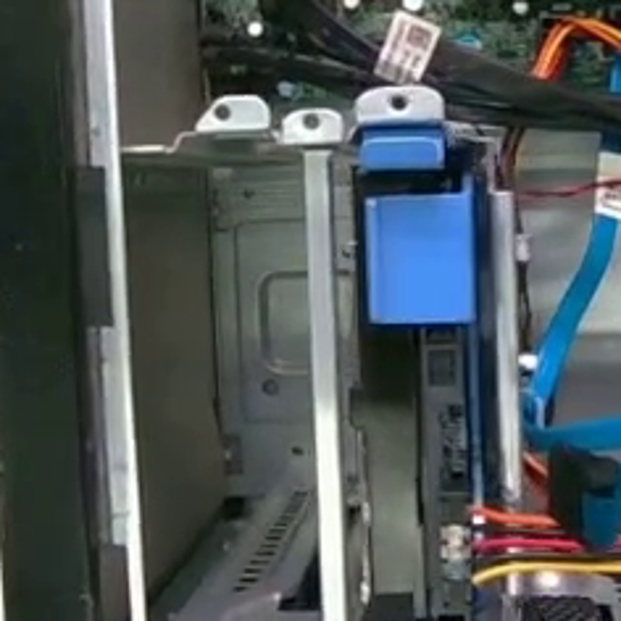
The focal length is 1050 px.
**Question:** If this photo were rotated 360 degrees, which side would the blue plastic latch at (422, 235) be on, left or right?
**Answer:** right

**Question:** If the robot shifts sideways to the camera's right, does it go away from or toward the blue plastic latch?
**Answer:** toward

